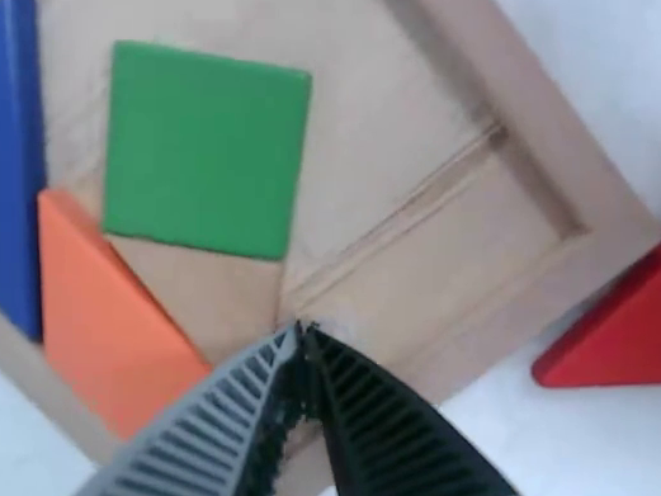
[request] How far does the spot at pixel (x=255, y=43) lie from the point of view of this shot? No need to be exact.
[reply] Depth: 0.11 m.
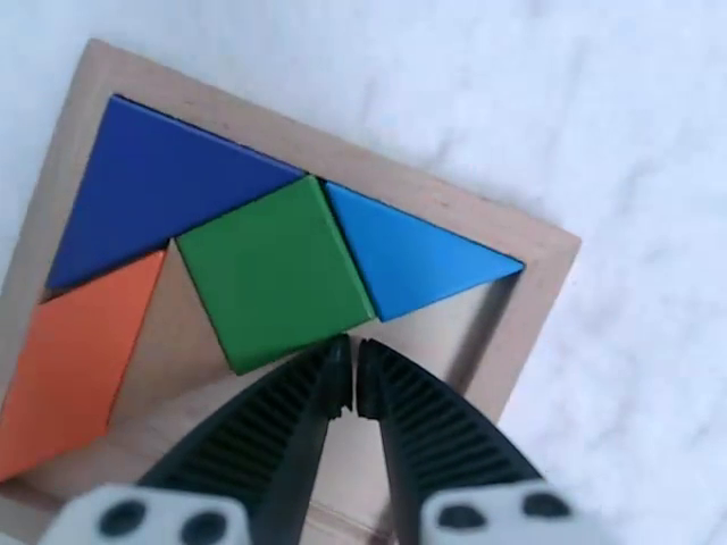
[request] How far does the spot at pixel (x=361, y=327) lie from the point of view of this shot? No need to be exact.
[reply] Depth: 0.12 m.
